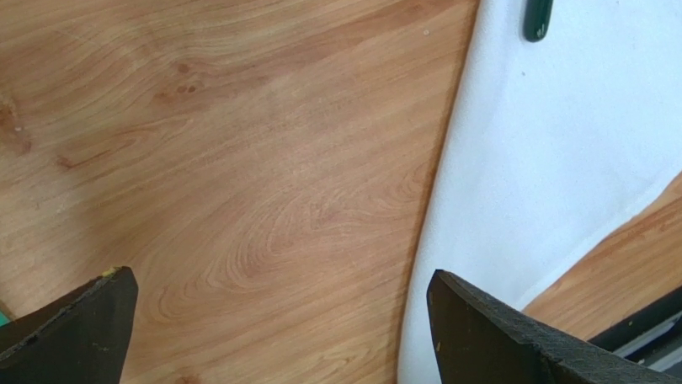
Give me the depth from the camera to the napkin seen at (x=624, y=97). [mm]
401 mm
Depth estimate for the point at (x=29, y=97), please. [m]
0.256 m
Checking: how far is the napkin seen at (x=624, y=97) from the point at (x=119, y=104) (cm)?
33.4 cm
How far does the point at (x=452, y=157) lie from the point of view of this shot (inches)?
13.9 in
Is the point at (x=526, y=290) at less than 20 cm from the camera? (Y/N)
N
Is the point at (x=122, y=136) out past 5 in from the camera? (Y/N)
Y
